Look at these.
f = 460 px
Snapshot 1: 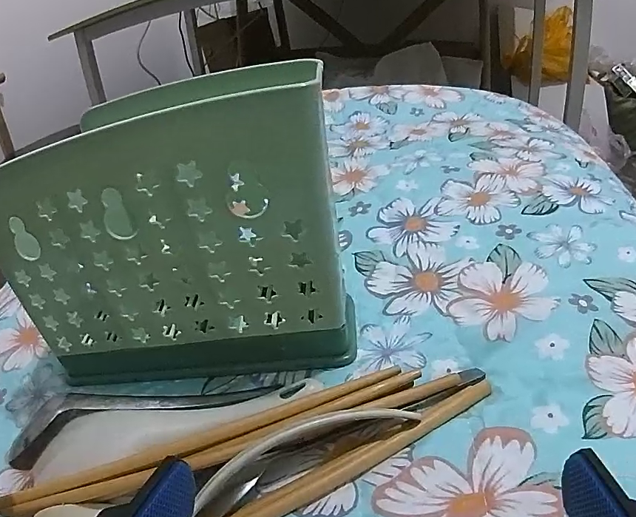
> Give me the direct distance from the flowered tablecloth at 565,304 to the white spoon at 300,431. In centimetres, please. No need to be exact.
Straight line: 17 cm.
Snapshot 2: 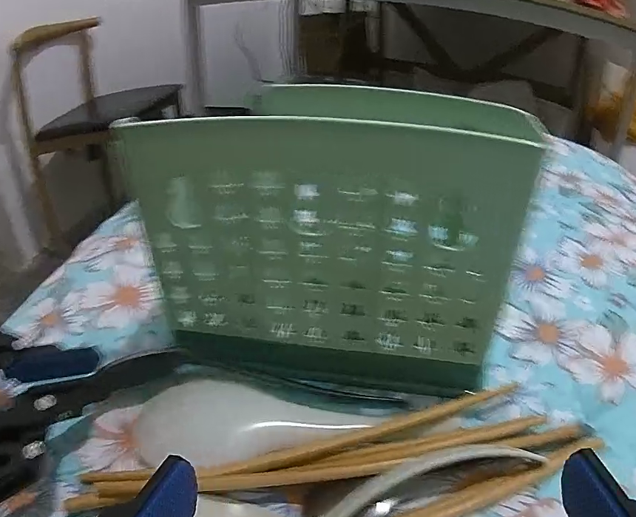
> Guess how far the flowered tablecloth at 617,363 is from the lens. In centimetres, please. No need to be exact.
Estimated at 23 cm.
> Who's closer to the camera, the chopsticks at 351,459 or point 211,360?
Going with the chopsticks at 351,459.
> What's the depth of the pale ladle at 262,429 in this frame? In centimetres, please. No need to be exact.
About 20 cm from the camera.
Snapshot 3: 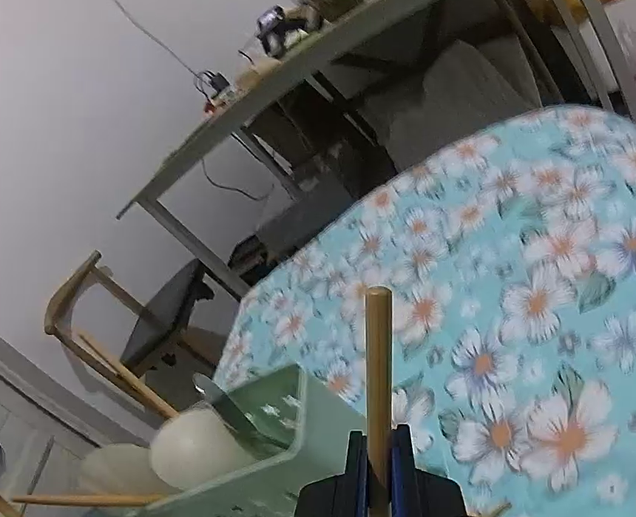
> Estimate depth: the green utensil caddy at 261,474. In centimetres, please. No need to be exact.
Approximately 19 cm.
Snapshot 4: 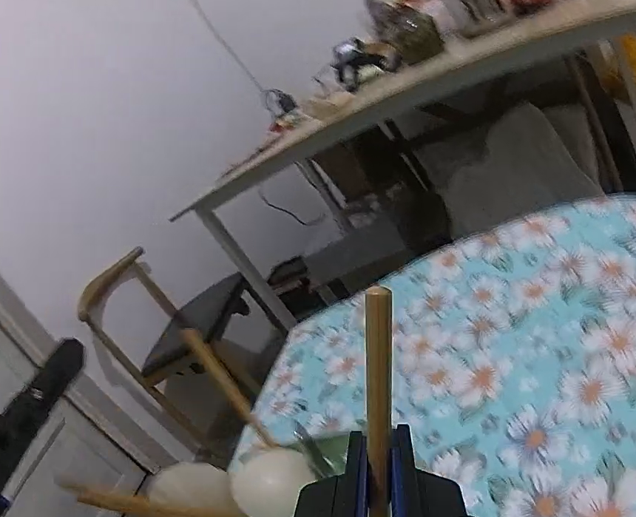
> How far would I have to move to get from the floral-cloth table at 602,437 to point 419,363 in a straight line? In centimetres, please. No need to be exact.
About 23 cm, straight-line.
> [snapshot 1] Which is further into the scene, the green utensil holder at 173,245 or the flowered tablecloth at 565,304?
That's the flowered tablecloth.
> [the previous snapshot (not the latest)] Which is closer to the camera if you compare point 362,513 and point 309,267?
Should be point 362,513.
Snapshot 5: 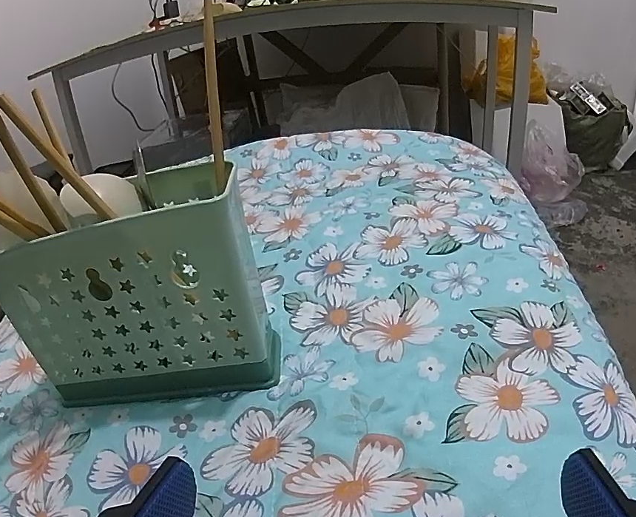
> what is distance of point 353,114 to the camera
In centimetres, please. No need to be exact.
Close to 140 cm.
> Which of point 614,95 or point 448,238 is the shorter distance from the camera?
Closer: point 448,238
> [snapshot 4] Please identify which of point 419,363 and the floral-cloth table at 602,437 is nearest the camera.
The floral-cloth table at 602,437 is nearer.
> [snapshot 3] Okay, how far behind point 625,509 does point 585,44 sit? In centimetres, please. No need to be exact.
86 cm.
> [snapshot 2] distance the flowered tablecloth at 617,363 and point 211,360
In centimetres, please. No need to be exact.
Estimated: 25 cm.
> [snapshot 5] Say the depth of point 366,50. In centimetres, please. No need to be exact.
Roughly 169 cm.
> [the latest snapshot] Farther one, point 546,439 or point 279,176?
Point 279,176 is deeper.
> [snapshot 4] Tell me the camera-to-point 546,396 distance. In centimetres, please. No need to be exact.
Close to 33 cm.
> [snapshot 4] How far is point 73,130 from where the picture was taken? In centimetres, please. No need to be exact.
Its depth is about 151 cm.
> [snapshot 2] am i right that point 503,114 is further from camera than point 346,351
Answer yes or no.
no
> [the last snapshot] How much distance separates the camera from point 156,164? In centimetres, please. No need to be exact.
The camera is 123 cm from point 156,164.
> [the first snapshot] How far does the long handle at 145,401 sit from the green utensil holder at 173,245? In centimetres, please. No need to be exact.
Approximately 9 cm.
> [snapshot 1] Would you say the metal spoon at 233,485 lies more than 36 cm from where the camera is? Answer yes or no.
no
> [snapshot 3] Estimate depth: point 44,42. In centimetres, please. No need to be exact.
Point 44,42 sits about 164 cm away.
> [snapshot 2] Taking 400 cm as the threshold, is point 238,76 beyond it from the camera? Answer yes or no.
no
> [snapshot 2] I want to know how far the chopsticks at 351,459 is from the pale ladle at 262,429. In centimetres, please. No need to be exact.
~5 cm
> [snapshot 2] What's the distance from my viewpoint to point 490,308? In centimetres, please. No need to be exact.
Around 20 cm.
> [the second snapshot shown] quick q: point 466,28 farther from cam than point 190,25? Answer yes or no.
yes
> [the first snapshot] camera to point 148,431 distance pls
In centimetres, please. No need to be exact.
20 cm, roughly.
